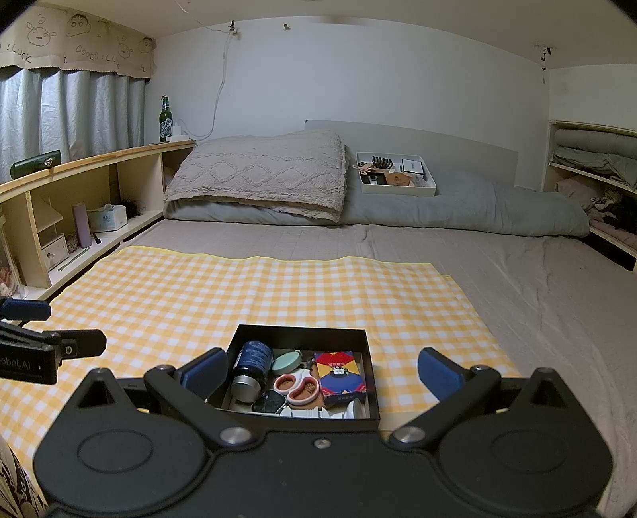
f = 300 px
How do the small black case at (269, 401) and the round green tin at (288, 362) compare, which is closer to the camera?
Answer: Going with the small black case.
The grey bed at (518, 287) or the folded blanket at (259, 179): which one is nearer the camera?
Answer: The grey bed, it seems.
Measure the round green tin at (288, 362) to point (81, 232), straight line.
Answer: roughly 81.5 cm
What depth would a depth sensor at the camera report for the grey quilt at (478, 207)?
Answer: The depth is 111.9 cm.
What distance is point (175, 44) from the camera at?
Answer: 103.8 cm from the camera.
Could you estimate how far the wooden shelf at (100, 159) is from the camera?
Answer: The camera is 63.8 cm from the wooden shelf at (100, 159).
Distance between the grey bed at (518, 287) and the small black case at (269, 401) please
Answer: Just about 72.3 cm.
